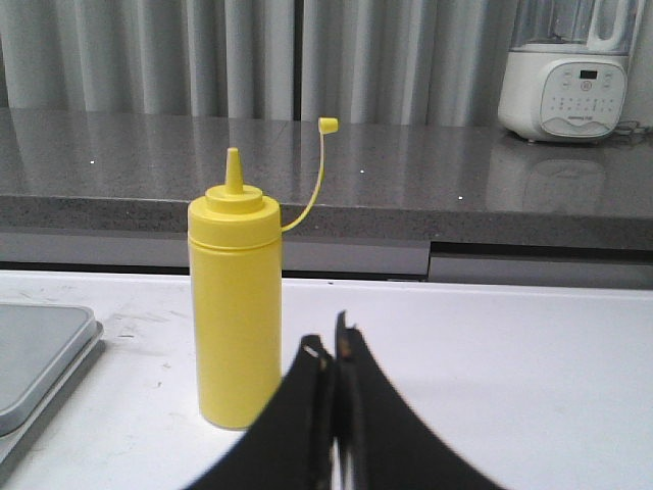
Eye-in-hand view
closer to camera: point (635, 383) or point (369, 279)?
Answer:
Point (635, 383) is closer to the camera.
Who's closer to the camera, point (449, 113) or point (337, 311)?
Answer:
point (337, 311)
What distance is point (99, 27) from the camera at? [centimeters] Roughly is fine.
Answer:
Estimated at 110 centimeters.
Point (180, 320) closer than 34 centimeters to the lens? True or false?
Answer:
false
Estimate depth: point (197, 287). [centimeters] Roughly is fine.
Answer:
Looks like 33 centimeters.
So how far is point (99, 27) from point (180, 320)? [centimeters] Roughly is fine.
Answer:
The distance is about 87 centimeters.
